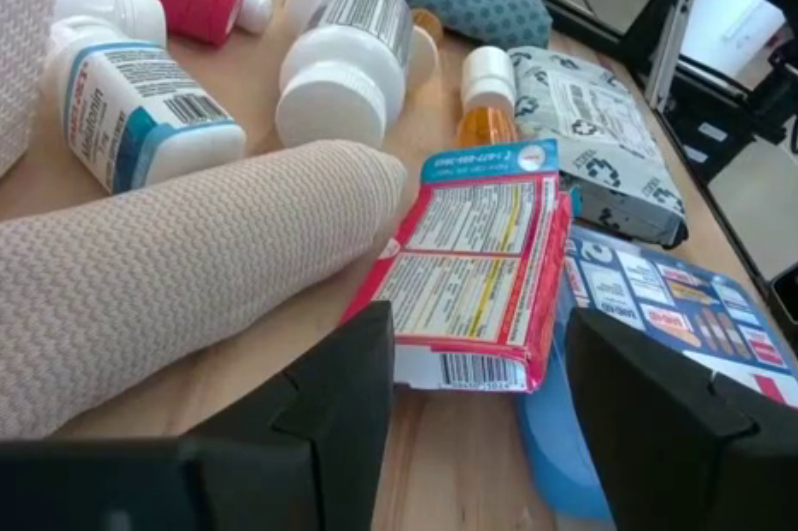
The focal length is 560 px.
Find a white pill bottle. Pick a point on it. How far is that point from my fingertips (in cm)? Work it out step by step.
Where the fingertips would meet: at (481, 326), depth ≈ 11.0 cm
White pill bottle: at (149, 132), depth ≈ 18.7 cm
Ahead = object depth - fingertip depth = 18.7 - 11.0 = 7.7 cm
Right of the fingertips ≈ -10.6 cm
Down from the fingertips ≈ -5.2 cm
Distance = sqrt(ahead^2 + right^2 + down^2) = sqrt(7.7^2 + (-10.6)^2 + (-5.2)^2) = 14.1 cm
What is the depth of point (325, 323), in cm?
22.8
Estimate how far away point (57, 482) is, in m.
0.035
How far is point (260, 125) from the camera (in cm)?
29.6
